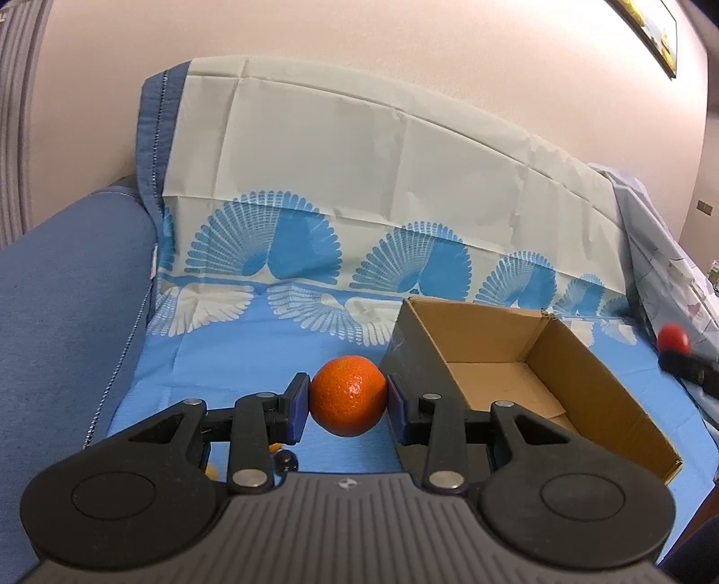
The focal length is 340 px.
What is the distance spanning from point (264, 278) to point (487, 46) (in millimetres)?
794

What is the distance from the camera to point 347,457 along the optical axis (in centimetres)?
34.1

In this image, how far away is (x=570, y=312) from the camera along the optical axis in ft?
2.757

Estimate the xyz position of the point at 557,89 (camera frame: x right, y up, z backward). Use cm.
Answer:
(61.5, 62.9, -70.4)

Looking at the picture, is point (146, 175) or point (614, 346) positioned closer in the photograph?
point (146, 175)

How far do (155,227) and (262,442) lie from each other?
0.506m

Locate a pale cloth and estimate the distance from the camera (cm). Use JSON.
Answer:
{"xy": [359, 179], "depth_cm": 56.2}

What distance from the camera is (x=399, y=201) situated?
23.37 inches

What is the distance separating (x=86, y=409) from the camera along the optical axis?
0.229 meters

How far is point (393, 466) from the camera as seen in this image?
34.3 centimetres

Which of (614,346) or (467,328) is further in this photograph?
(614,346)

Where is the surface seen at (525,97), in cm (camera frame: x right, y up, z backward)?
(48.4, 56.1, -70.3)

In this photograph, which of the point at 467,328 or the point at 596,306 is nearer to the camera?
the point at 467,328

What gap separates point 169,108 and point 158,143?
2.50 inches

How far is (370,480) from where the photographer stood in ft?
0.199

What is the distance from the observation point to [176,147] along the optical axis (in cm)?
46.0

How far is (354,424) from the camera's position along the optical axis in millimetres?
133

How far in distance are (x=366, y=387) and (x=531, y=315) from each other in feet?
1.420
